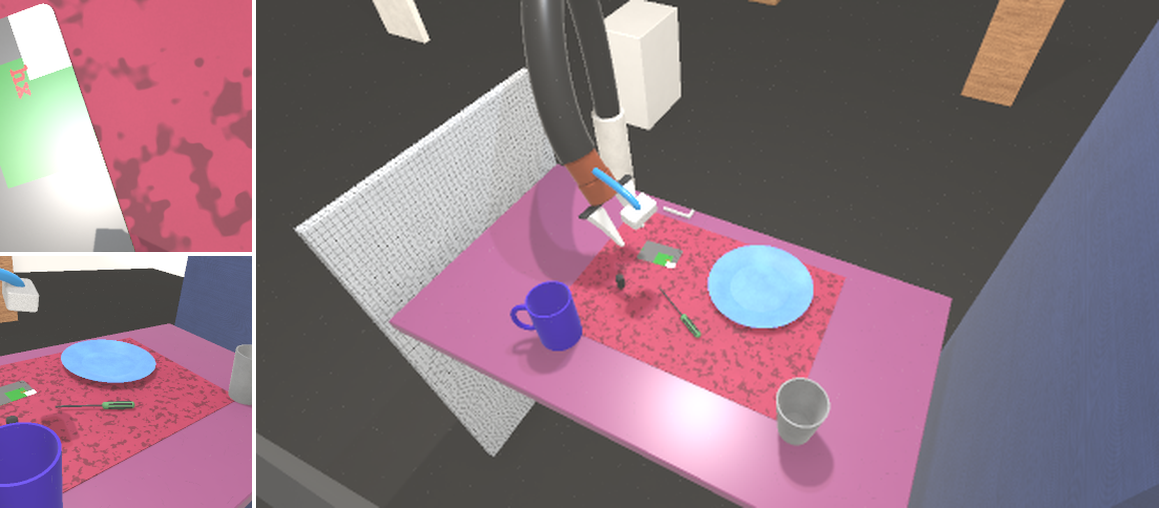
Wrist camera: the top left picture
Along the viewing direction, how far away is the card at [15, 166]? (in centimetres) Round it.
The card at [15, 166] has a depth from the camera of 19 cm.
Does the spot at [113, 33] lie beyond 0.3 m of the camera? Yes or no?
No.
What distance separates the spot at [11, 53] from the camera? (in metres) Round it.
Along the camera's viewing axis, the spot at [11, 53] is 0.18 m out.
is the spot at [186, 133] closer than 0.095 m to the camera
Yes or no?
No.
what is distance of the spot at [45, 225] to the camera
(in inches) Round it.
Along the camera's viewing axis, the spot at [45, 225] is 7 in out.
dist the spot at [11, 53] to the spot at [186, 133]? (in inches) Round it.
Straight-line distance, the spot at [11, 53] to the spot at [186, 133]: 2 in.
